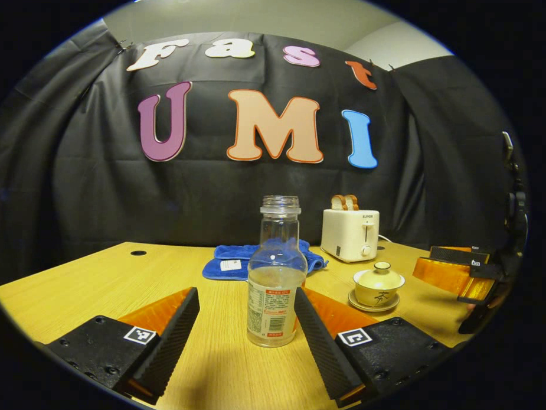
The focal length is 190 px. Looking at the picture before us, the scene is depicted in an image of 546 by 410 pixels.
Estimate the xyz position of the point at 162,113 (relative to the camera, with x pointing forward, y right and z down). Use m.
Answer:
(0.520, -0.383, -0.385)

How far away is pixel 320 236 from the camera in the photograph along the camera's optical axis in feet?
2.259

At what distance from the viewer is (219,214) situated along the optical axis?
0.608 meters

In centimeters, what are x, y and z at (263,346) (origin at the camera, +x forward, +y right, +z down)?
(16.2, -0.4, 18.8)

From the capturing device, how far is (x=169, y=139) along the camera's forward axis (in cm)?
53.1

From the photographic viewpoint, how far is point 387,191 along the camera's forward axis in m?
0.743

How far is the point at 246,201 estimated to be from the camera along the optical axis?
61.9 cm

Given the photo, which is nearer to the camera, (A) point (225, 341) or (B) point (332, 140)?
(A) point (225, 341)

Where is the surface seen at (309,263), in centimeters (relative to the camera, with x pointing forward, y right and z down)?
(40.2, 8.5, 14.7)

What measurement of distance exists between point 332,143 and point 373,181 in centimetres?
25.6

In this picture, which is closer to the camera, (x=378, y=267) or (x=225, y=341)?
(x=225, y=341)

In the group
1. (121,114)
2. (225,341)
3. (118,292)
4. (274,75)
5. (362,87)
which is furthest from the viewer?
(362,87)

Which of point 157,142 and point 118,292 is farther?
point 157,142

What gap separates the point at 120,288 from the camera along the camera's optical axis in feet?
0.787

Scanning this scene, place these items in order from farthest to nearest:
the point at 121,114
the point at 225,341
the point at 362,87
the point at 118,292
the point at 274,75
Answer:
1. the point at 362,87
2. the point at 274,75
3. the point at 121,114
4. the point at 118,292
5. the point at 225,341

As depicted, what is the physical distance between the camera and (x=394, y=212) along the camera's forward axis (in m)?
0.767

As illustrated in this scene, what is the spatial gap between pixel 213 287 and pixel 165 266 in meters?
0.174

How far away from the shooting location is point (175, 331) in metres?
0.074

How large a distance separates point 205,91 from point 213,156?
30.3cm

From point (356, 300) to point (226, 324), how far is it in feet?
0.642

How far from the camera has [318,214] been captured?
26.71 inches

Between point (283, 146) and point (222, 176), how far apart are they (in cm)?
23.7

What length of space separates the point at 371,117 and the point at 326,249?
2.285ft
